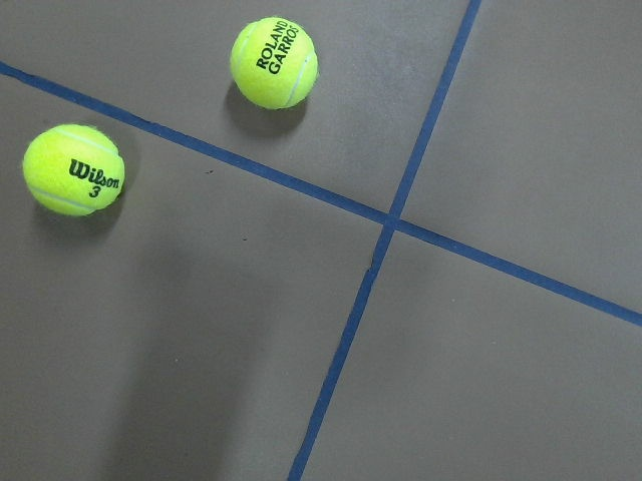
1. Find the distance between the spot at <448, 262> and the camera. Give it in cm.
39.4 cm
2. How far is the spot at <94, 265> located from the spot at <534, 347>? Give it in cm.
37.1 cm
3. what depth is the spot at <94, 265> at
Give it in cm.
38.0 cm
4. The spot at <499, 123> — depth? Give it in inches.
16.1 in
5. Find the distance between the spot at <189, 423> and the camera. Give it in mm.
371 mm
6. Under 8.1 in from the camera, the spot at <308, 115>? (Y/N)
N
